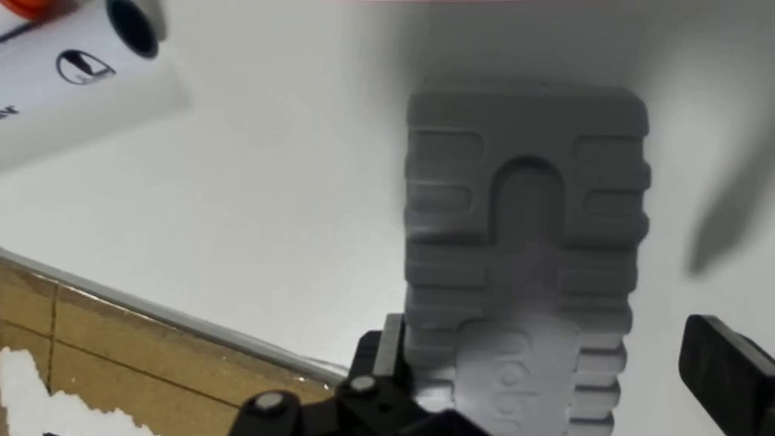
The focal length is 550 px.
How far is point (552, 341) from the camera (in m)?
0.13
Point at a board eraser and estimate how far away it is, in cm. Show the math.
Pixel: (529, 172)
Edges: (405, 264), (637, 270)
Size in pixels = √((637 − 405)² + (270 − 264)²) = 232 px
Actual size ≈ 5.3 cm
Distance from the camera = focal length × actual size ÷ size in pixels = 550 × 5.3 ÷ 232 = 12.6 cm
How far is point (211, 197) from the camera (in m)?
0.18
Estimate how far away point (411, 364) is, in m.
0.13
